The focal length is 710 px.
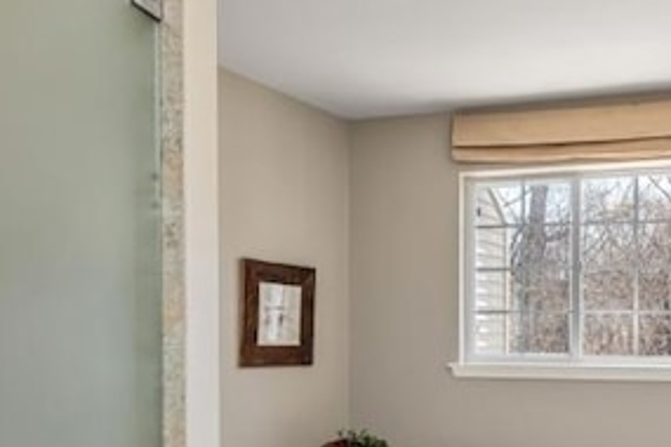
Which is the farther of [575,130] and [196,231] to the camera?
[575,130]

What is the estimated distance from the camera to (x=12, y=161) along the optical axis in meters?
1.39

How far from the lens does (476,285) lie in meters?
3.71

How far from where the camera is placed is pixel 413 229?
12.6 feet

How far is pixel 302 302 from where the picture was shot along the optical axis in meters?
3.59

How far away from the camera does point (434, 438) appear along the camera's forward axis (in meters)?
3.62

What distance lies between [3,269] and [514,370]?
8.76ft

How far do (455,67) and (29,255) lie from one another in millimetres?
2181

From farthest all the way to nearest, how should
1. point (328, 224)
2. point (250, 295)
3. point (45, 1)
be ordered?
point (328, 224)
point (250, 295)
point (45, 1)

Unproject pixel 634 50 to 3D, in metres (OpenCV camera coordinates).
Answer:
(1.22, -0.70, 2.86)

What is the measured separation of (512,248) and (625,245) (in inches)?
22.8

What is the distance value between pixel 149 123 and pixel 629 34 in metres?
1.90

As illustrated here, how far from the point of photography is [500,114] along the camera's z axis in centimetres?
362

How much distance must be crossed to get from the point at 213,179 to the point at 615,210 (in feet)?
7.87

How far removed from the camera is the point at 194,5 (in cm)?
177

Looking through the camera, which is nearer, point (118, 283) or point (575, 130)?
point (118, 283)

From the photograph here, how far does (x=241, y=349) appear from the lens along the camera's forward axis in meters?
3.23

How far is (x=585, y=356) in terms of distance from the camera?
3425 mm

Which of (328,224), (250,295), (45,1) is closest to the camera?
(45,1)

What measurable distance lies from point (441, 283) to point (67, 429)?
2547 mm

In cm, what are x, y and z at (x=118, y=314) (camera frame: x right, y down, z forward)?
(-46, 20, 159)

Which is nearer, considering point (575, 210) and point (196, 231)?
point (196, 231)

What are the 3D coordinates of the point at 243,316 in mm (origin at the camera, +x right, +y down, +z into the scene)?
(-400, 431, 3257)
